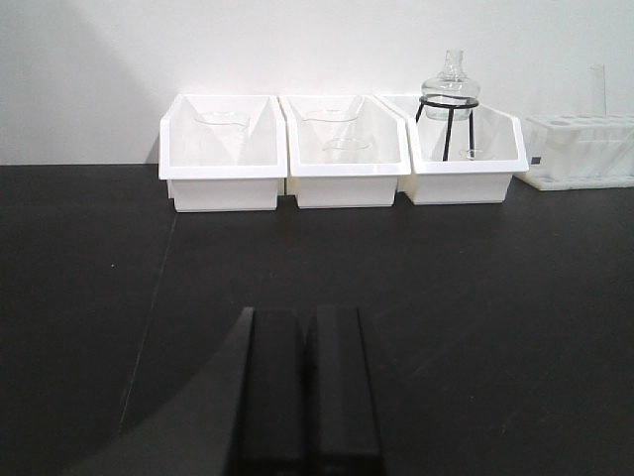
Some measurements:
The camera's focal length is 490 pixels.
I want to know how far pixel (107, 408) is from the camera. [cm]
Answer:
32.6 cm
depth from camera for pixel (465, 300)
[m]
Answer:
0.454 m
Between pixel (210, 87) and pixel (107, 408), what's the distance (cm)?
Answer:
55.7 cm
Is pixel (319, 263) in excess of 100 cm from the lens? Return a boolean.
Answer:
false
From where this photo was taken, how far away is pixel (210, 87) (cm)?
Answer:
77.5 cm
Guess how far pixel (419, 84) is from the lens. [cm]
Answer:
81.4 cm
